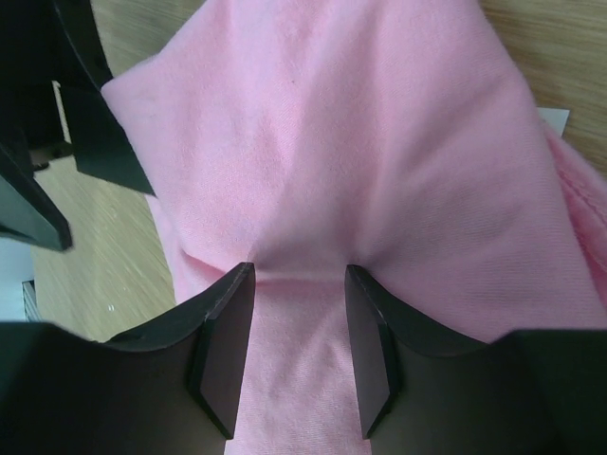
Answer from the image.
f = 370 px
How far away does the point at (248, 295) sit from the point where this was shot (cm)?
approx. 13.5cm
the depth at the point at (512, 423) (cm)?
approx. 3.7cm
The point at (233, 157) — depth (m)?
approx. 0.143m
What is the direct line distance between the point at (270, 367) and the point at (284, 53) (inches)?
approx. 4.9in
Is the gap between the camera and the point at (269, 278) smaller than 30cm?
yep
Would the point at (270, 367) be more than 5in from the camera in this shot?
yep
